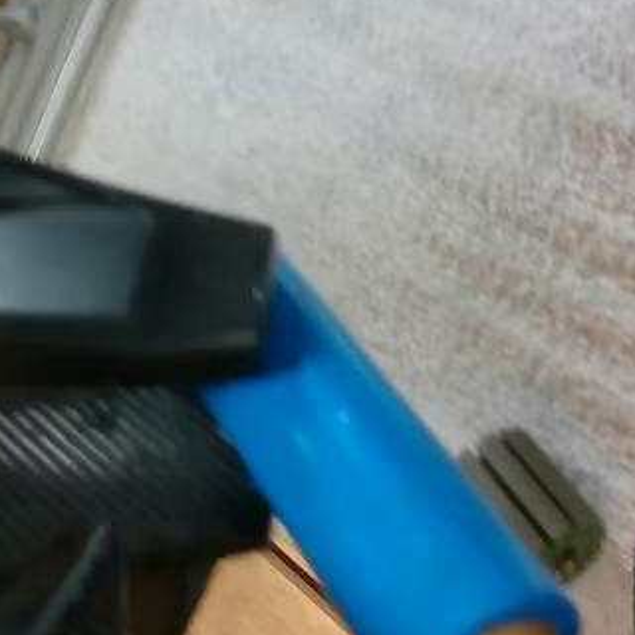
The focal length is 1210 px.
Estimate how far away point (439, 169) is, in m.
0.463
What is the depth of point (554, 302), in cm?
41.8
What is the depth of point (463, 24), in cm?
46.9
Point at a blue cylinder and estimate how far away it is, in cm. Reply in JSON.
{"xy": [453, 608], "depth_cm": 10.7}
